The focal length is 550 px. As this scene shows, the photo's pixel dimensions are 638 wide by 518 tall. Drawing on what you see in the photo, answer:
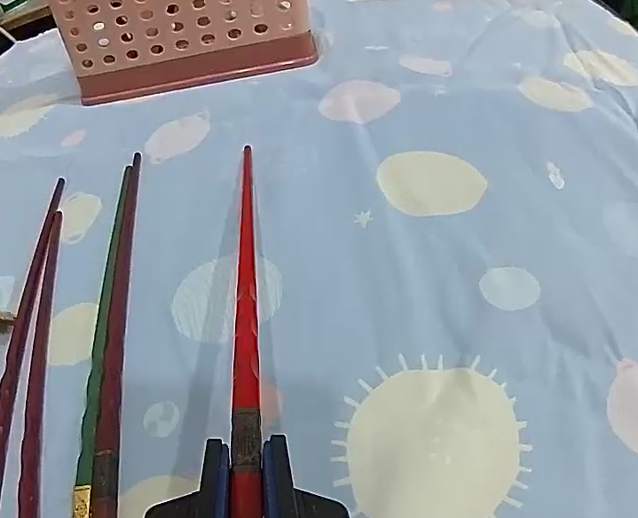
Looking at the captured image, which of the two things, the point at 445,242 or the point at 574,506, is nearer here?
the point at 574,506

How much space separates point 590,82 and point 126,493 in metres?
0.36

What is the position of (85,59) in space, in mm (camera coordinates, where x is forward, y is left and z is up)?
(365, 168, 153)

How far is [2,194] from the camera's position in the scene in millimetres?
314

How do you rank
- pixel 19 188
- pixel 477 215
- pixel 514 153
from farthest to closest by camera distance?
pixel 19 188 → pixel 514 153 → pixel 477 215

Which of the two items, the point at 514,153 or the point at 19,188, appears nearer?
the point at 514,153

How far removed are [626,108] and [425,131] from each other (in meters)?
0.14

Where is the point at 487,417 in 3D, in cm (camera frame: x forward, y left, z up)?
(17.2, -5.7, -5.1)

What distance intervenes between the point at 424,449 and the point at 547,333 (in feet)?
0.22

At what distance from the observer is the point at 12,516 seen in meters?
0.16

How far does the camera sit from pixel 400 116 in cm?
30.3

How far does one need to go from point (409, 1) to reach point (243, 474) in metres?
0.46

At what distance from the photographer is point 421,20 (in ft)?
1.38

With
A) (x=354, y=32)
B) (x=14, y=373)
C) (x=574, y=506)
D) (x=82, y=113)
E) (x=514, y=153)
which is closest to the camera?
(x=574, y=506)

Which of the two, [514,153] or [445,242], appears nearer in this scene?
[445,242]

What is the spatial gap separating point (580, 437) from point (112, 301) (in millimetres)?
194

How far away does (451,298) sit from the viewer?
20.9cm

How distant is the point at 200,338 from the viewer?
0.688 ft

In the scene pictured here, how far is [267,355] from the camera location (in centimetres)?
20.1

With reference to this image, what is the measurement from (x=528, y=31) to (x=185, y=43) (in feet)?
0.87

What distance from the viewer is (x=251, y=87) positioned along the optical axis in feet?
1.16

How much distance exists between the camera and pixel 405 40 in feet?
1.28

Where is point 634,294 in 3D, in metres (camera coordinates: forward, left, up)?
(0.200, -0.130, -0.011)
